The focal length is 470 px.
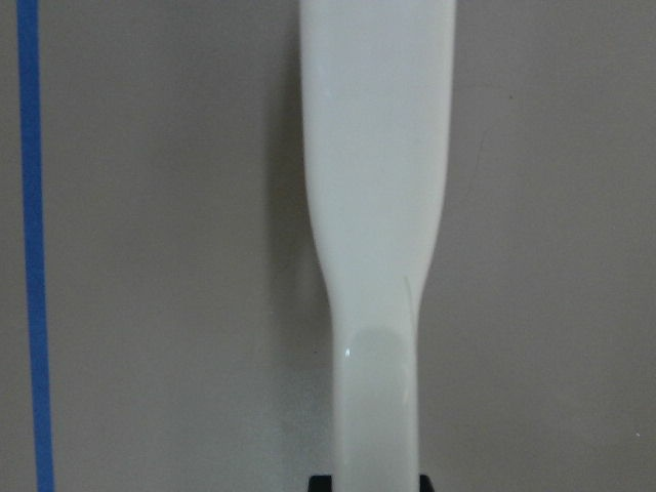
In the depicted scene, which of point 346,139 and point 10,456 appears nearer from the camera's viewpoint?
point 346,139

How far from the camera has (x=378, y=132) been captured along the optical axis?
0.498 feet

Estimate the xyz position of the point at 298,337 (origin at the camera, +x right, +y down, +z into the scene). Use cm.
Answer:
(-1.8, 5.4, 27.4)

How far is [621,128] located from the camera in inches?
10.15

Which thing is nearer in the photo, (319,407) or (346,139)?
(346,139)

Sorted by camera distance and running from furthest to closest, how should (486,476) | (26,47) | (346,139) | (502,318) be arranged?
(486,476) > (502,318) > (26,47) > (346,139)

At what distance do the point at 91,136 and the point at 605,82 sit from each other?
0.890 ft

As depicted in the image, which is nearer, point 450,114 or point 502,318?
point 450,114

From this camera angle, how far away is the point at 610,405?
0.293 metres

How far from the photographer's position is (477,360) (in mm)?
282

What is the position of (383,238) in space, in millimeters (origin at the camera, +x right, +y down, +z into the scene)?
(18, -2, 155)

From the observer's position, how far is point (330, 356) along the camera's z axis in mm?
277

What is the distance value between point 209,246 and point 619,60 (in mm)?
241

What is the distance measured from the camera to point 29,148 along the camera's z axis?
24.3 centimetres

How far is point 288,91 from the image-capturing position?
0.244 meters

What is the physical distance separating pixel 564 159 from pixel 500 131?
0.040 meters

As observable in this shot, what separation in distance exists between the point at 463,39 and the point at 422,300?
0.142 meters

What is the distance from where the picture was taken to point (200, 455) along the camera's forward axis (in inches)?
11.25

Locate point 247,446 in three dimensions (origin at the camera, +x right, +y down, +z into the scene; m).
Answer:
(-0.049, 0.122, 0.286)

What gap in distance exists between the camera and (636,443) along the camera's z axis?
299mm

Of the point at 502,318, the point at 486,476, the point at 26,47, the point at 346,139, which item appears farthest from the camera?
the point at 486,476

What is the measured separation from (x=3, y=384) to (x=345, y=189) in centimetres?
24.3

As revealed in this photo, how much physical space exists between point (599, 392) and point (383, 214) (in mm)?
225
